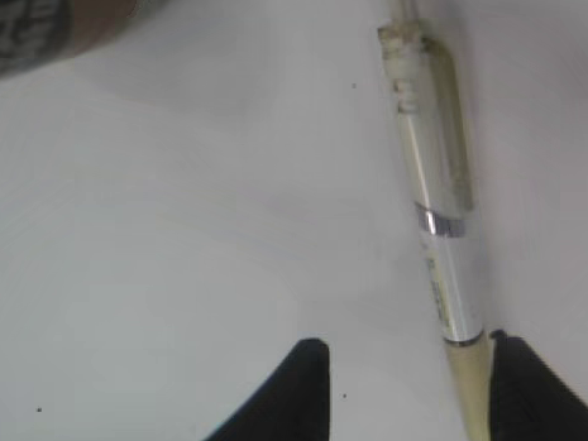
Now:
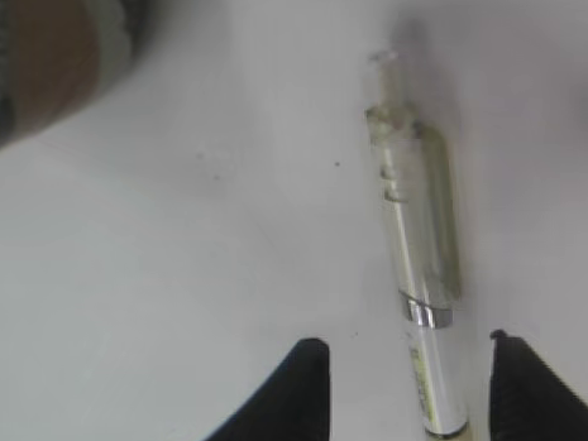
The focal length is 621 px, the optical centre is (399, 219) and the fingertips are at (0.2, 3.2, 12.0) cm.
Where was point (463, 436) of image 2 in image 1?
[480, 344]
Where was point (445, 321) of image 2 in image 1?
[458, 231]
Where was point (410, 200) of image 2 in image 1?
[421, 112]
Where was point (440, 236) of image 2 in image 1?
[451, 148]
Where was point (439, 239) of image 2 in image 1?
[450, 150]
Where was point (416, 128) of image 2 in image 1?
[425, 42]
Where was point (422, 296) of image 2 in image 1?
[437, 207]
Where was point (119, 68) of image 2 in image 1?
[153, 1]
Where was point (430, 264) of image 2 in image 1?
[443, 177]
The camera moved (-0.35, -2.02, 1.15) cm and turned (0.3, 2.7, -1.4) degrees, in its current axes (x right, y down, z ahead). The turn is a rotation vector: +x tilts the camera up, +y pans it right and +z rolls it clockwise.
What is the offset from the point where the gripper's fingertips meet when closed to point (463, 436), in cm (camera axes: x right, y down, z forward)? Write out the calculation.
Match in image 1: (480, 344)
Lens distortion: small
Without the rotation = (480, 344) rotated by (-0.3, -2.7, 1.4) degrees = (447, 348)
Disparity in y = 348 − 436 = -88 px
Pixels from centre = 348 − 219 = 129 px
Depth = (focal length × move down − pixels from centre × move ahead) ÷ disparity = (621 × (-2.02) − 129 × 1.15) ÷ (-88) = (-1254.42 − 148.35) ÷ (-88) = -1402.77 ÷ (-88) = 15.9 cm
Right of the camera = (x − centre x) × depth ÷ focal length = (463 − 399) × 15.9 ÷ 621 = 1.6 cm
Down from the camera = (y − centre y) × depth ÷ focal length = (436 − 219) × 15.9 ÷ 621 = 5.6 cm
From the fingertips = (right, down, depth) − fingertips = (1.6, 5.6, 15.9) − (0.2, 3.2, 12.0) = (1.4, 2.4, 3.9) cm
Is that point where the fingertips would close? no
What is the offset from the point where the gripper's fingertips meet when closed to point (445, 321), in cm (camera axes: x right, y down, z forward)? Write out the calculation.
Match in image 1: (458, 231)
Lens distortion: small
Without the rotation = (458, 231) rotated by (-0.3, -2.7, 1.4) degrees = (428, 235)
Disparity in y = 235 − 321 = -86 px
Pixels from centre = 235 − 219 = 16 px
Depth = (focal length × move down − pixels from centre × move ahead) ÷ disparity = (621 × (-2.02) − 16 × 1.15) ÷ (-86) = (-1254.42 − 18.4) ÷ (-86) = -1272.82 ÷ (-86) = 14.8 cm
Right of the camera = (x − centre x) × depth ÷ focal length = (445 − 399) × 14.8 ÷ 621 = 1.1 cm
Down from the camera = (y − centre y) × depth ÷ focal length = (321 − 219) × 14.8 ÷ 621 = 2.4 cm
From the fingertips = (right, down, depth) − fingertips = (1.1, 2.4, 14.8) − (0.2, 3.2, 12.0) = (0.9, -0.8, 2.8) cm
Is that point where the fingertips would close? no
